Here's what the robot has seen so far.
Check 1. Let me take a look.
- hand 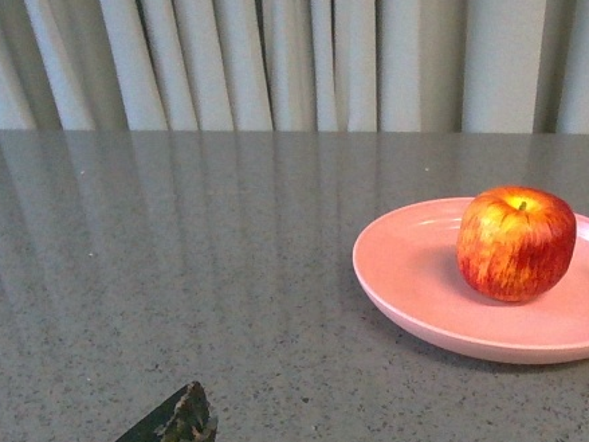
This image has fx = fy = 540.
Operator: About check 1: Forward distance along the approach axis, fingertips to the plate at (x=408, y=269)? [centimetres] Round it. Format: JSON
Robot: {"result_cm": 24}
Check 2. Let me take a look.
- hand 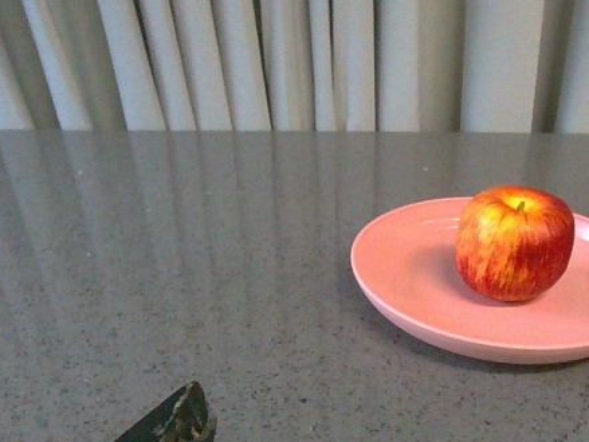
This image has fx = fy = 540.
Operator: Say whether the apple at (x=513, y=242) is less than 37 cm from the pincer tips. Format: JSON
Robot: {"result": true}
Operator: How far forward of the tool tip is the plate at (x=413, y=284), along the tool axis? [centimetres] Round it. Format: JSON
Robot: {"result_cm": 23}
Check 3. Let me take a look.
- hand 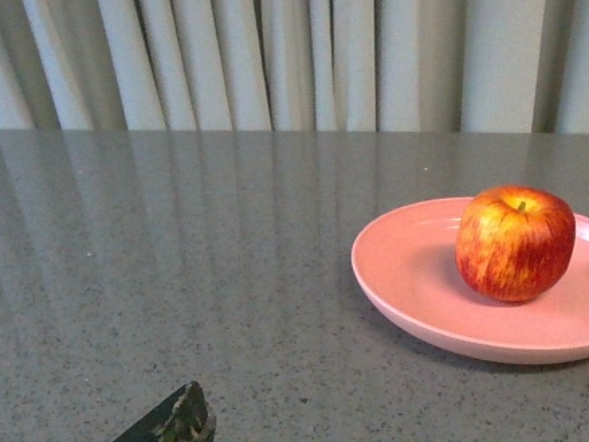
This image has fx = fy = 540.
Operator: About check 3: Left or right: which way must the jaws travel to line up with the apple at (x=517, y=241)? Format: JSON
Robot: {"result": "right"}
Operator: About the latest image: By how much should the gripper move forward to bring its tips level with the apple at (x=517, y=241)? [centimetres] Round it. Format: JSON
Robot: {"result_cm": 19}
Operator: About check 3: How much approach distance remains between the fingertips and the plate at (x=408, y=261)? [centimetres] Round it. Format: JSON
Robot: {"result_cm": 25}
